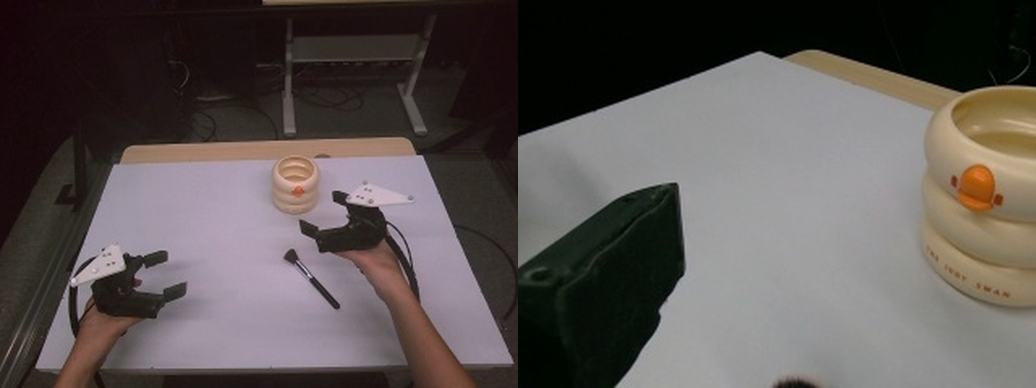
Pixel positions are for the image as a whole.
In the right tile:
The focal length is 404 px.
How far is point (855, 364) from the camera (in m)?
0.209
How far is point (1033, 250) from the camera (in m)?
0.198
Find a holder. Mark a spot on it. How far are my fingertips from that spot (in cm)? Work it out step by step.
Where the fingertips would meet: pixel (869, 189), depth: about 11.2 cm
Holder: pixel (1027, 194), depth: about 18.1 cm
Ahead = object depth - fingertip depth = 18.1 - 11.2 = 6.9 cm
Right of the fingertips: about 7.7 cm
Down from the fingertips: about 0.7 cm
Total distance = sqrt(ahead^2 + right^2 + down^2) = sqrt(6.9^2 + 7.7^2 + 0.7^2) = 10.4 cm
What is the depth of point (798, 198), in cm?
32.5
